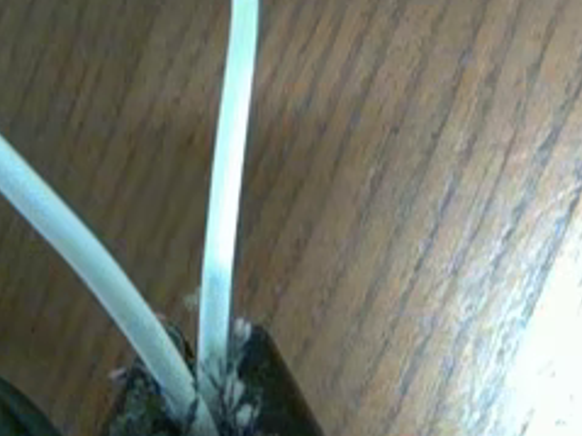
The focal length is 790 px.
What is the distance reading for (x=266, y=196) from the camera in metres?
0.125

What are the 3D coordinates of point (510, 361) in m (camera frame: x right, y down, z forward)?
(0.031, 0.020, 0.121)

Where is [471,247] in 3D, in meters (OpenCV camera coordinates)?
(0.026, 0.004, 0.121)

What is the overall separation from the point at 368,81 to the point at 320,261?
0.029m

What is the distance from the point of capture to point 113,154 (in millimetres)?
128

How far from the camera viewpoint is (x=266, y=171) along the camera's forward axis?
0.125m

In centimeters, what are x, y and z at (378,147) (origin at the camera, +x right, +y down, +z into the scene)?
(1.3, -1.1, 12.3)

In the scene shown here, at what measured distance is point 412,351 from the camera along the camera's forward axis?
0.123m

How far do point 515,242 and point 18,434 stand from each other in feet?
0.268

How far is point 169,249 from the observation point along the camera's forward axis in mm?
128

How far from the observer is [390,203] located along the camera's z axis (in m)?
0.123

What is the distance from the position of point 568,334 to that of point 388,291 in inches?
1.01

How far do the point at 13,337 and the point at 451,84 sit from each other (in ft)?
0.270

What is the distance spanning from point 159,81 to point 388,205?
0.041 metres

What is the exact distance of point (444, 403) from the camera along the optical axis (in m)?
0.123

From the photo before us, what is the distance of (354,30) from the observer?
0.122 m

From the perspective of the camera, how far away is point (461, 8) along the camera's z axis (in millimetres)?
120

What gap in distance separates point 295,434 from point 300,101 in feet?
0.207
